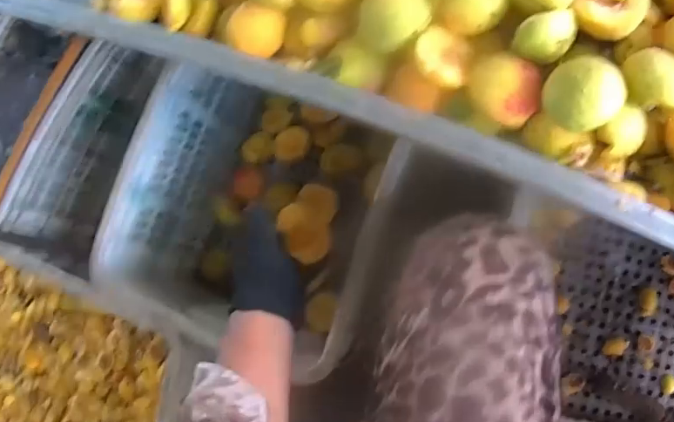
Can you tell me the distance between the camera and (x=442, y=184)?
714 millimetres

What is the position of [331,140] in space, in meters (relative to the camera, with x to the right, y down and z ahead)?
(-0.010, -0.114, 0.874)

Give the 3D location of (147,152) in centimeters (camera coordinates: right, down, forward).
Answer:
(-25.6, -8.1, 68.3)

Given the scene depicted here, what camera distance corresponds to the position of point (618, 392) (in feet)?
2.251

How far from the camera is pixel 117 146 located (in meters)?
0.987

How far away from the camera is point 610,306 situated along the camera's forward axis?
2.357 feet

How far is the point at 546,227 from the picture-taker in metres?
0.756

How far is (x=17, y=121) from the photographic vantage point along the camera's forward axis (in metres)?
0.816

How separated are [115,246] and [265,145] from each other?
12.34 inches

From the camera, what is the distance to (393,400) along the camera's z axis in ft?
1.259

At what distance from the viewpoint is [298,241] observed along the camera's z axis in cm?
56.3

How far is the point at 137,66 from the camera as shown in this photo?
2.853 feet

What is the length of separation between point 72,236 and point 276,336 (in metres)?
0.685

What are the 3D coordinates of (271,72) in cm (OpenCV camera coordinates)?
(-5.7, -11.5, 43.6)
